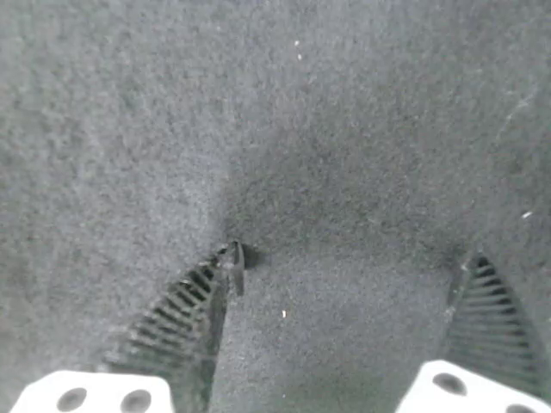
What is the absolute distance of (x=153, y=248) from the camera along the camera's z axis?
0.391 feet

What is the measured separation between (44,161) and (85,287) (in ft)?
0.136

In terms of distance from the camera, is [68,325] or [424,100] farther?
[68,325]

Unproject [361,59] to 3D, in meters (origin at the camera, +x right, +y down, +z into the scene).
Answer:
(0.023, -0.036, 0.100)

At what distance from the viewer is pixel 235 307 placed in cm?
12.9

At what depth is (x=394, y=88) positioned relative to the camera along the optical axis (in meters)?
0.103

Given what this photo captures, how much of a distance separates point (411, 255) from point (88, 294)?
10.3 cm

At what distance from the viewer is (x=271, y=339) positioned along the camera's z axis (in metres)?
0.134

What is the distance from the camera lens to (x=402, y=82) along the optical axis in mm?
102

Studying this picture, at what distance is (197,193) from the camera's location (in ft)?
0.370

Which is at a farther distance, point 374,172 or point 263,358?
point 263,358

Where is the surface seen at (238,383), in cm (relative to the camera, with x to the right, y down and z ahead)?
(-1.2, 6.5, 14.1)

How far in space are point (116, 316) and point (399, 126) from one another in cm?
10.5

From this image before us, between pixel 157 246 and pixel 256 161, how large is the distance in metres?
0.040

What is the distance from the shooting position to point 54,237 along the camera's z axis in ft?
0.384

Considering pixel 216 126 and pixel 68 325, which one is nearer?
pixel 216 126

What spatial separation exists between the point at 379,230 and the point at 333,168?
0.082ft

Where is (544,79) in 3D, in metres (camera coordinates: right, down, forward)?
(0.072, -0.032, 0.103)

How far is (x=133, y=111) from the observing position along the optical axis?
104 mm

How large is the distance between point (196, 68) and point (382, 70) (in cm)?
4.8

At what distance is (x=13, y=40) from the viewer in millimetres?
97
